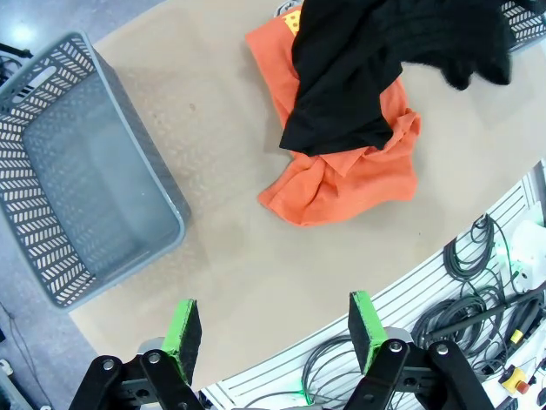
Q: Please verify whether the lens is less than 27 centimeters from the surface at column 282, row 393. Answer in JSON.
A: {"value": false}
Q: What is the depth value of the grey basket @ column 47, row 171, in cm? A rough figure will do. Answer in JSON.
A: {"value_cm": 41}
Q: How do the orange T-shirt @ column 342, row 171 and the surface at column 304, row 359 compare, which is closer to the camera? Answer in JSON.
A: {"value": "orange T-shirt @ column 342, row 171"}
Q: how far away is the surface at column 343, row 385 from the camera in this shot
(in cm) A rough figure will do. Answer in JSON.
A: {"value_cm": 67}
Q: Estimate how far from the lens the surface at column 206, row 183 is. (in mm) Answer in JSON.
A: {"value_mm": 452}
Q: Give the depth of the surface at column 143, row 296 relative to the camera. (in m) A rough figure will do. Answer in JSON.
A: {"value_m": 0.46}
